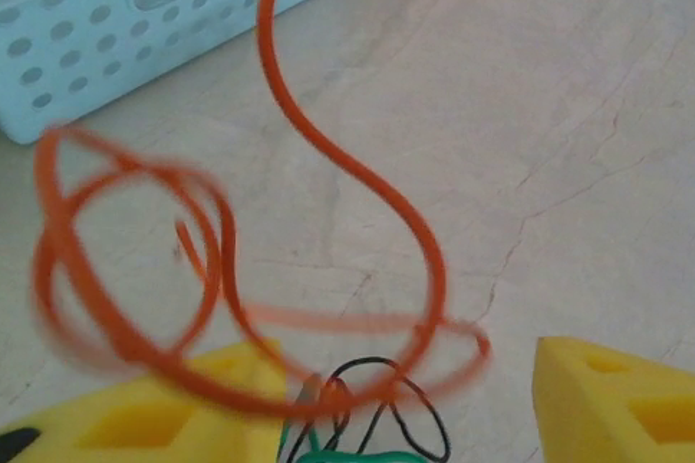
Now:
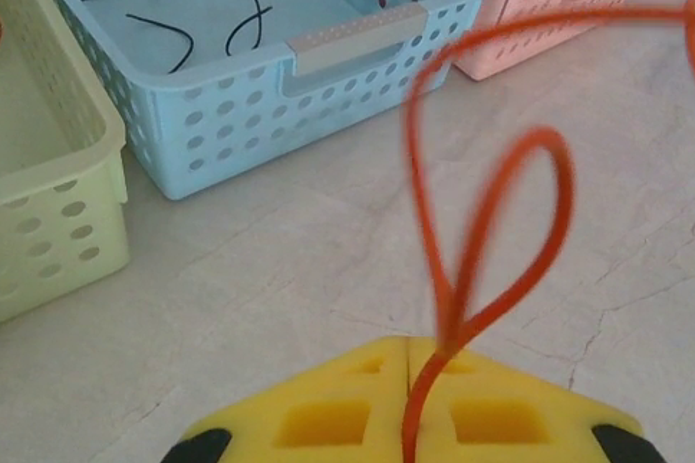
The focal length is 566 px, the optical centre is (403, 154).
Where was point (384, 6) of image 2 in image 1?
out of view
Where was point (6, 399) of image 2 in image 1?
out of view
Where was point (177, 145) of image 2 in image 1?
[6, 82]
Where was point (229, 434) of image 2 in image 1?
on the gripper
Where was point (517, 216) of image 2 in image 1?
[431, 124]
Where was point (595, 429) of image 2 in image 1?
on the gripper
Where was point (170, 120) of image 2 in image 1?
out of view
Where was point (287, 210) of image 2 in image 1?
[168, 142]
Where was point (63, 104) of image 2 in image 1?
out of view
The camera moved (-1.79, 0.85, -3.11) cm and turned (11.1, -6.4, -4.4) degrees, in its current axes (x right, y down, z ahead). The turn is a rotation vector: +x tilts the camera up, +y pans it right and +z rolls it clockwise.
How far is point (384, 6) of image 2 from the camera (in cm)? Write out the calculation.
Match in image 1: out of view, so can't triangulate
Estimated depth ~ 40.0 cm
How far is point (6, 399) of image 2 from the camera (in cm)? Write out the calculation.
Match in image 1: out of view, so can't triangulate
Estimated depth ~ 20.4 cm
